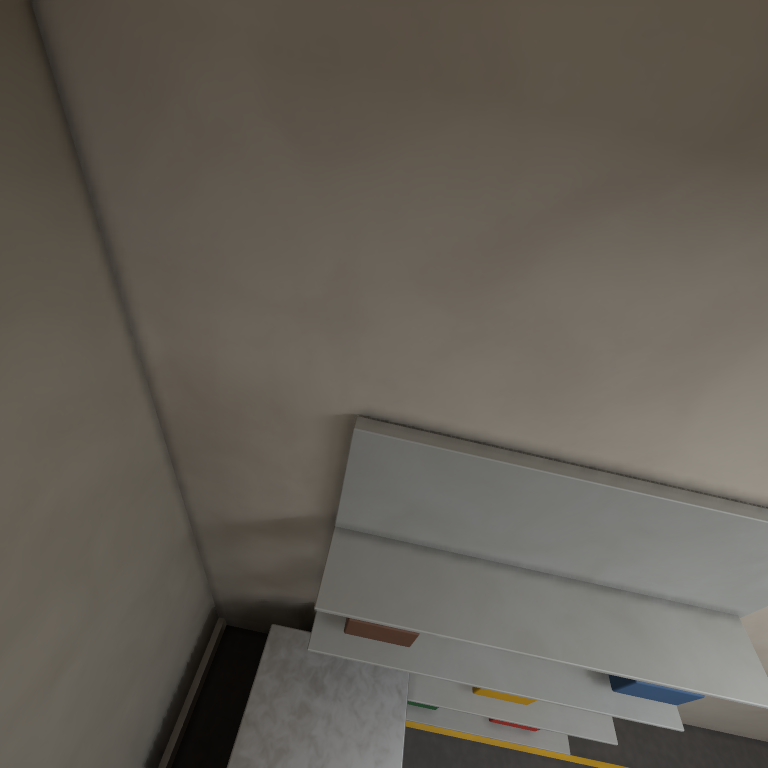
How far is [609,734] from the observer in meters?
1.869

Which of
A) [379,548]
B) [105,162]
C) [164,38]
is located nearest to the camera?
[164,38]

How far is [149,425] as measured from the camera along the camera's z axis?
1.207 meters

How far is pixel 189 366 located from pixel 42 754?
3.539 ft

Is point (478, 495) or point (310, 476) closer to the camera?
point (478, 495)

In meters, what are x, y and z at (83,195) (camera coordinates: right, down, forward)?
(-0.583, -0.366, 0.783)

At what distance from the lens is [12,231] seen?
66.0cm

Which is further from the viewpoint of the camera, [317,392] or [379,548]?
[379,548]

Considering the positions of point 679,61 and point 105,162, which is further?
point 105,162

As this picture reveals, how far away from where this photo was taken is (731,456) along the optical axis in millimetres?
1022

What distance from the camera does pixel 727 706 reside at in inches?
89.87

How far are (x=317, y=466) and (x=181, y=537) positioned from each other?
2.569 ft

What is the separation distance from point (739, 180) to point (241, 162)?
0.820 metres

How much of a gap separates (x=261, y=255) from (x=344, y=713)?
188.9 centimetres

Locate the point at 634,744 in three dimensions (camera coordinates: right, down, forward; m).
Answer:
(1.550, 2.230, 2.496)

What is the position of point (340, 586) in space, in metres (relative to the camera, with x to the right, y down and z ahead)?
(-0.137, 0.640, 1.275)

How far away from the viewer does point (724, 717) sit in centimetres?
242.1

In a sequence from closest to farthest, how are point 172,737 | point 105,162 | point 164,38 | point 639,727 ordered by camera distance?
1. point 164,38
2. point 105,162
3. point 172,737
4. point 639,727

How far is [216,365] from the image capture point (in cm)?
106.0

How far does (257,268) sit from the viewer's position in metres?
0.854

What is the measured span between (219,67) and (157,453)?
108.2 cm

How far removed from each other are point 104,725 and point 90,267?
4.958ft

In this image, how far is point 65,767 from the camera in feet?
3.849
